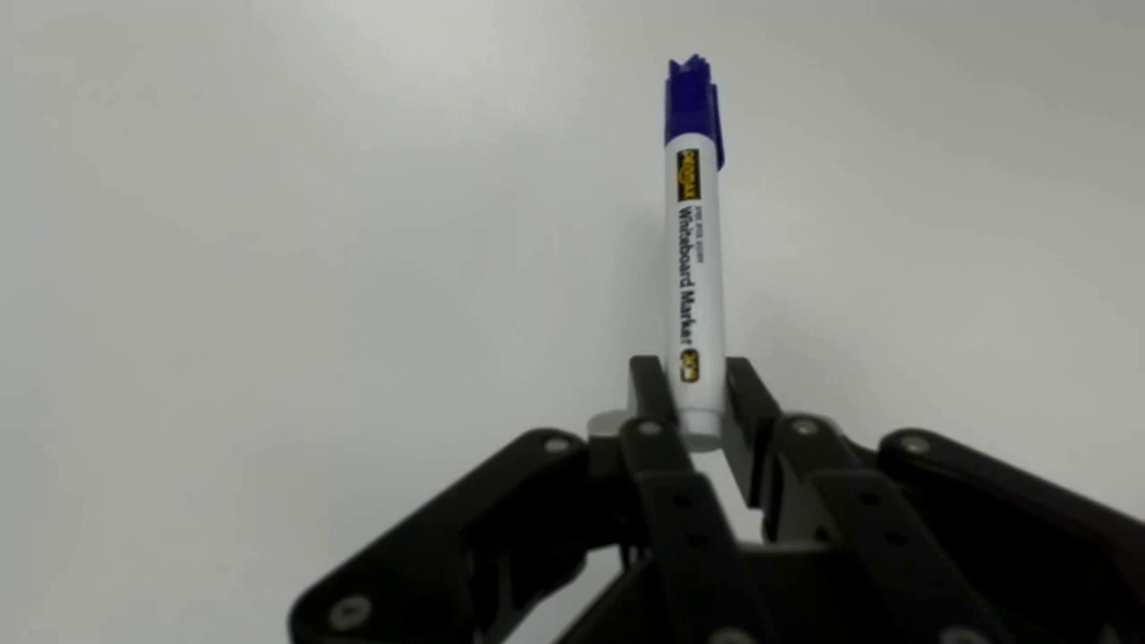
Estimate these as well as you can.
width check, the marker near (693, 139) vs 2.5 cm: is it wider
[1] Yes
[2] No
[2] No

